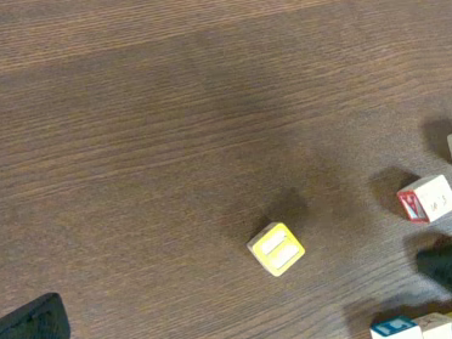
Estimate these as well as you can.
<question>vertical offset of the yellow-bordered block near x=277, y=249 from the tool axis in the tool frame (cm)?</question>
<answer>down: 10.7 centimeters</answer>
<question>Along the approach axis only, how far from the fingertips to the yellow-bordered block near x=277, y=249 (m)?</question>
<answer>0.167 meters</answer>
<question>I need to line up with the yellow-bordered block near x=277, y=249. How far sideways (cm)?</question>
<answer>right: 1.0 centimeters</answer>
